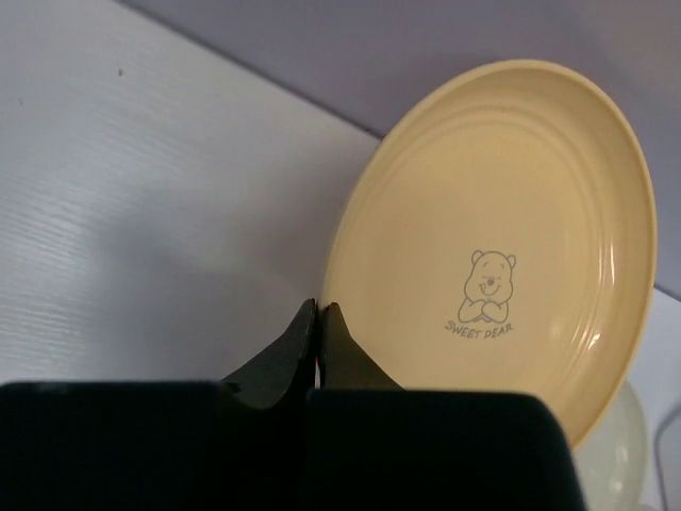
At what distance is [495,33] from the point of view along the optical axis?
190mm

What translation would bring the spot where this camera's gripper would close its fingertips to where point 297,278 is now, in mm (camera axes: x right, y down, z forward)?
(-22, -4, 128)

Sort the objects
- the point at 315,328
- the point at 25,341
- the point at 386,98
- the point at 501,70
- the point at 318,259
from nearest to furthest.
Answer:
the point at 315,328, the point at 501,70, the point at 25,341, the point at 386,98, the point at 318,259

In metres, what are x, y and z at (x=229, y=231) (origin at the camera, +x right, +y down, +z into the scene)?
(-0.068, -0.016, 0.257)

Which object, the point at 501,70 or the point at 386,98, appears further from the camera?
the point at 386,98

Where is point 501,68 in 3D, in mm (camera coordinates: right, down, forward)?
(61, -71, 154)

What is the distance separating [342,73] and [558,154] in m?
0.130

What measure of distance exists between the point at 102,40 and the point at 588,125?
25.3 centimetres

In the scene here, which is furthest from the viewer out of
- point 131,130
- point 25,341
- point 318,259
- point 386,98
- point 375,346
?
point 318,259

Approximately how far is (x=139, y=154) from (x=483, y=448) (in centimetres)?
24.9

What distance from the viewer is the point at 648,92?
0.660 feet

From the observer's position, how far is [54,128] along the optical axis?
0.708 feet

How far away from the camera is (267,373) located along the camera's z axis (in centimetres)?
8.3

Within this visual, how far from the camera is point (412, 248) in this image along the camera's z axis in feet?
0.578

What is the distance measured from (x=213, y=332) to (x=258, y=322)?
2.8 cm

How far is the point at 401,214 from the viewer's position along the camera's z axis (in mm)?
170

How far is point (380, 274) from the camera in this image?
171 millimetres

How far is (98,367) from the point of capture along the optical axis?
22.6cm

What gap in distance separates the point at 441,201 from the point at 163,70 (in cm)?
18.0

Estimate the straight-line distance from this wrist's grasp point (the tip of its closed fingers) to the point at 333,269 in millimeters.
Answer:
14

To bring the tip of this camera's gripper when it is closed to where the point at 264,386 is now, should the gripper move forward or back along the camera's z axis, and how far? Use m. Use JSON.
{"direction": "back", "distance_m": 0.074}

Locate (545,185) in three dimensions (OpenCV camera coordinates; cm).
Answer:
(9.9, -3.5, 19.8)

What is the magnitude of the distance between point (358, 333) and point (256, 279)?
11.3 centimetres

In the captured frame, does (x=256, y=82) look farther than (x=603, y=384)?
Yes

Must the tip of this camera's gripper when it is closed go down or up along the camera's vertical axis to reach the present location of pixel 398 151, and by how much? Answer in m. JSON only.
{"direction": "up", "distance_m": 0.058}

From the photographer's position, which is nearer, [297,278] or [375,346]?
[375,346]

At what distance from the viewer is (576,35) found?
179 millimetres
